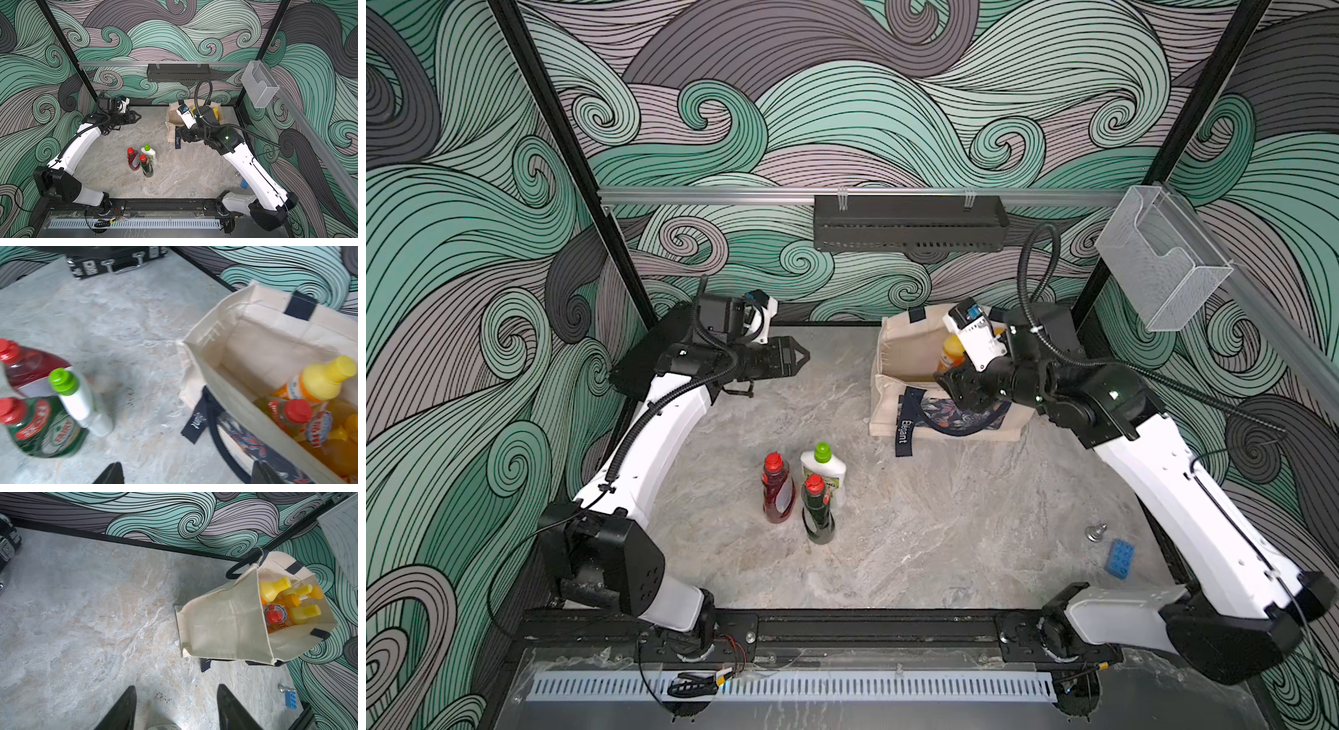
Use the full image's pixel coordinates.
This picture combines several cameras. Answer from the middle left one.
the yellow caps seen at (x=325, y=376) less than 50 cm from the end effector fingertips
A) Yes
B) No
A
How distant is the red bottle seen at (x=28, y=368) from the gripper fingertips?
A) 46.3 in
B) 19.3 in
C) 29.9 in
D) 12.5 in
D
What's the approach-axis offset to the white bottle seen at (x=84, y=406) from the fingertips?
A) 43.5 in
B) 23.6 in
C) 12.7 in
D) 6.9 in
D
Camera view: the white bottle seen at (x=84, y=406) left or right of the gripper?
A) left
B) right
A
